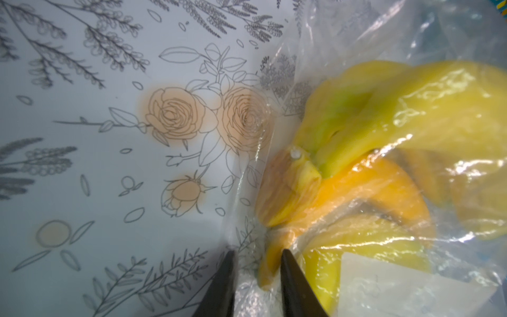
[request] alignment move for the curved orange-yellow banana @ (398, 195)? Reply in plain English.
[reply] Correction is 7.8 centimetres right and 2.7 centimetres up.
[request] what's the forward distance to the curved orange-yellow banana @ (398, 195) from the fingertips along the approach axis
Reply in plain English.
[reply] The curved orange-yellow banana @ (398, 195): 1.5 centimetres.
